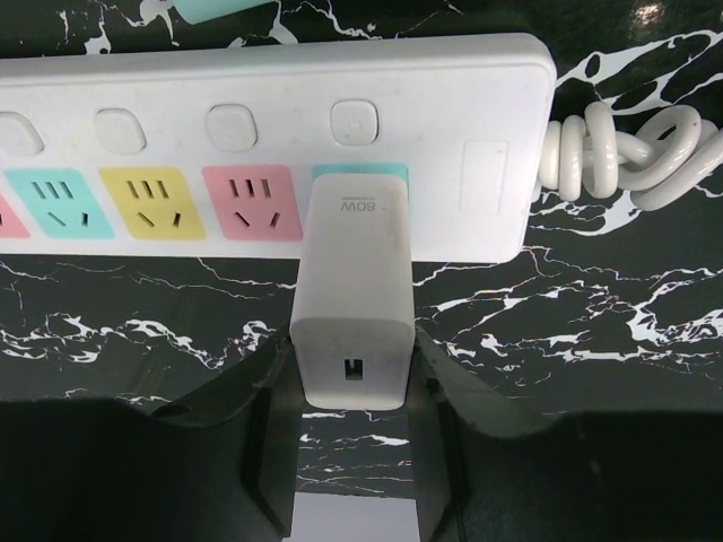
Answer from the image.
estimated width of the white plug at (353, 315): 3.0 cm
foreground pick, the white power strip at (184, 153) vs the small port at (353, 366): The small port
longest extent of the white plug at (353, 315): 7.3 cm
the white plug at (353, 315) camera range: 10.9 cm
